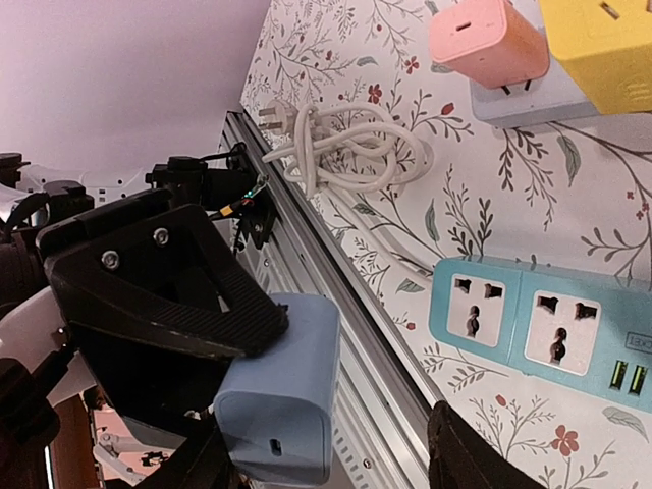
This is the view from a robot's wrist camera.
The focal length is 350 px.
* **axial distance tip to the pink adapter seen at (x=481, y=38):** 2.9 in
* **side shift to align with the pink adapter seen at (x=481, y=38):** right by 2.4 in
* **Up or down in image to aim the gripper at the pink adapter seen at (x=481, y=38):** up
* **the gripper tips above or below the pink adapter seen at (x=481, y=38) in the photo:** below
